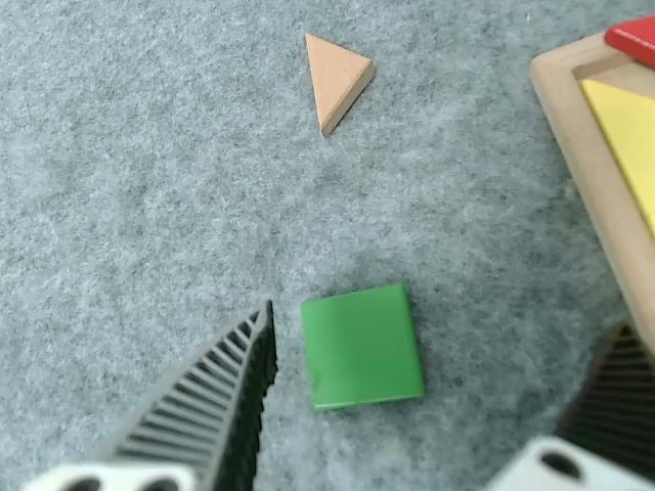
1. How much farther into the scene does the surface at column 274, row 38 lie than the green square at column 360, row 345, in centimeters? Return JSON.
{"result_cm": 5.6}
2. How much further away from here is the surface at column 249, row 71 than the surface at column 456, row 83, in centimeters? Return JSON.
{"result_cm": 3.1}
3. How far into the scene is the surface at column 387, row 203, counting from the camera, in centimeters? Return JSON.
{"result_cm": 16.5}
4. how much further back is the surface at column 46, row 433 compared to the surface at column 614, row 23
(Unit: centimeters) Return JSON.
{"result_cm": 2.5}
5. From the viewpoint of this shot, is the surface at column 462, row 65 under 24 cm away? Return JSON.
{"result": true}
